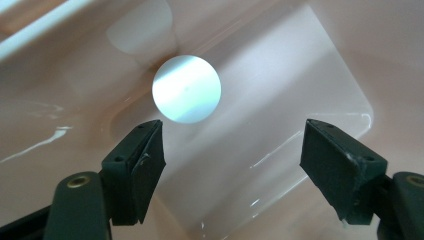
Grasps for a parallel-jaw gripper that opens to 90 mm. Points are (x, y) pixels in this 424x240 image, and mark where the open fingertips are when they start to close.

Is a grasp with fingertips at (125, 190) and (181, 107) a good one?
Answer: No

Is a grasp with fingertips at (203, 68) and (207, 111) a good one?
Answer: No

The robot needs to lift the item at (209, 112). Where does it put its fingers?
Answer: [[162, 142], [220, 46]]

